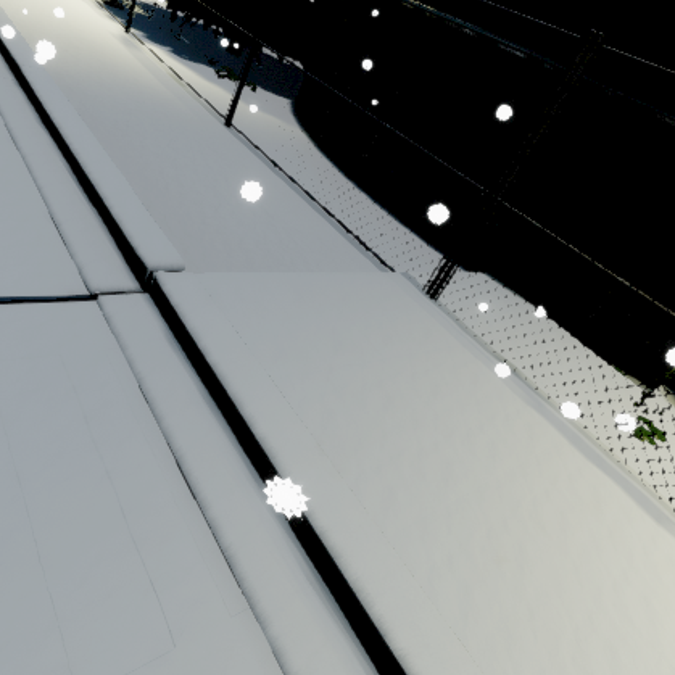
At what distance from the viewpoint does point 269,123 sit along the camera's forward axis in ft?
32.6

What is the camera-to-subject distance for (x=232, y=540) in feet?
9.15

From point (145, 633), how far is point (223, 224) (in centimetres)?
437

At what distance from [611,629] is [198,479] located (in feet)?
8.30

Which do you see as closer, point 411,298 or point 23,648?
point 23,648

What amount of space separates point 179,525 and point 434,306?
12.6ft

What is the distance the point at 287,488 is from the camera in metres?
1.22

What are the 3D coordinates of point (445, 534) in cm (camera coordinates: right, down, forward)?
(63, 115, 326)

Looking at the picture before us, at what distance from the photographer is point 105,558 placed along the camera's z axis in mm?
2497

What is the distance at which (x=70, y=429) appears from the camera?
2.90 metres

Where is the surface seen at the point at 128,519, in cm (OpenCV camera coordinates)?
(-108, 92, 269)

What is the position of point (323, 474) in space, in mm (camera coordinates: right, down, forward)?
(-96, 777, 3100)

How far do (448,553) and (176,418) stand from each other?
1.79 meters

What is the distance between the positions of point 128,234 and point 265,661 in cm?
323

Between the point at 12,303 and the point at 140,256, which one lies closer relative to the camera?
the point at 12,303

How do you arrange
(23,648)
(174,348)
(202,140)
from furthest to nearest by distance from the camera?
(202,140) → (174,348) → (23,648)

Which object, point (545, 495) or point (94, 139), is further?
point (94, 139)

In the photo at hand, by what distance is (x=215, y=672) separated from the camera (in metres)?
2.37

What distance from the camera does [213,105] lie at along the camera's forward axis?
922 centimetres

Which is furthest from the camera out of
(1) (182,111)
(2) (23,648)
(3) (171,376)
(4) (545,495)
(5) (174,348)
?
(1) (182,111)

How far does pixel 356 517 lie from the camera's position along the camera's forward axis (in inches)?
117

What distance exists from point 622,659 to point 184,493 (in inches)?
102

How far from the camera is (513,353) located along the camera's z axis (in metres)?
5.78
